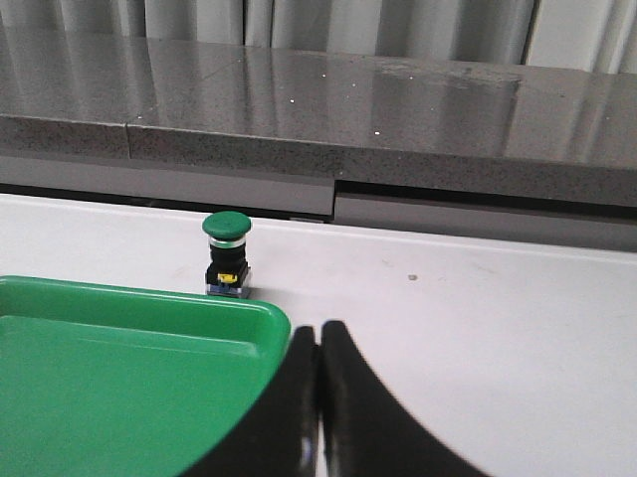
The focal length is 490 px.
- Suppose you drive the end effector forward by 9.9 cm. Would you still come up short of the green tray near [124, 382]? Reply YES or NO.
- YES
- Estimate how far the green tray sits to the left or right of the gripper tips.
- 13.3 cm to the left
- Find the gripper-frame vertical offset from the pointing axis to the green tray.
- 14.5 cm down
